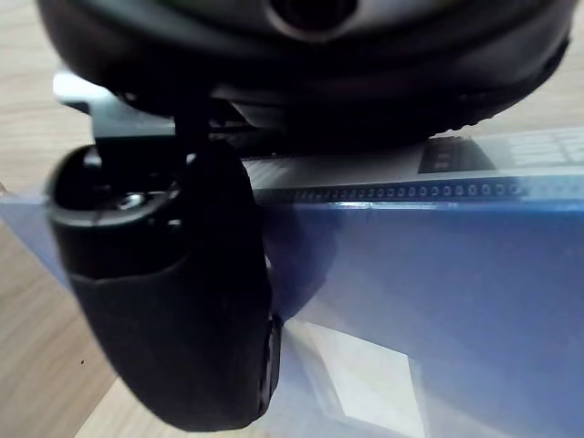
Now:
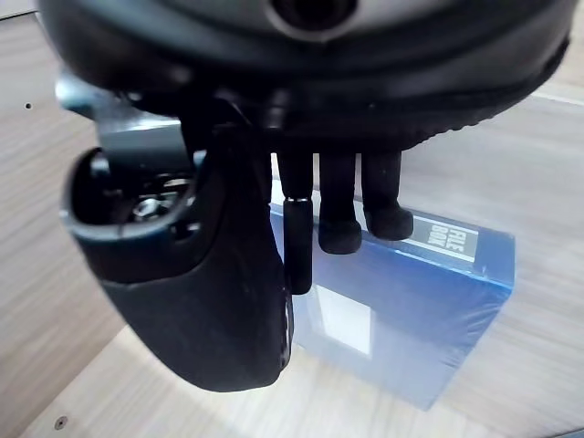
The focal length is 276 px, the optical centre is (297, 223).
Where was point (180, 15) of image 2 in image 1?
on the gripper
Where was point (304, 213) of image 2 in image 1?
moved
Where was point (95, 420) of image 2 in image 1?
out of view
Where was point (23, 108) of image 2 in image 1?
out of view
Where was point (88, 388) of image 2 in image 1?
out of view
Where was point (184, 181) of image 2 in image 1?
moved
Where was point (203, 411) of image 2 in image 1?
out of view
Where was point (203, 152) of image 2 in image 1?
on the gripper
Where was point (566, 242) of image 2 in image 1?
out of view
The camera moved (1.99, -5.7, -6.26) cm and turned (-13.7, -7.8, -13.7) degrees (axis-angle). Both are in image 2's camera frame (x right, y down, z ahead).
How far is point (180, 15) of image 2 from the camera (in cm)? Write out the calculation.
In image 1: it moves with the camera, so can't triangulate
Depth: about 3.5 cm
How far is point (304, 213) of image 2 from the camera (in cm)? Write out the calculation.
In image 1: it moved, so can't triangulate
Depth: about 11.7 cm
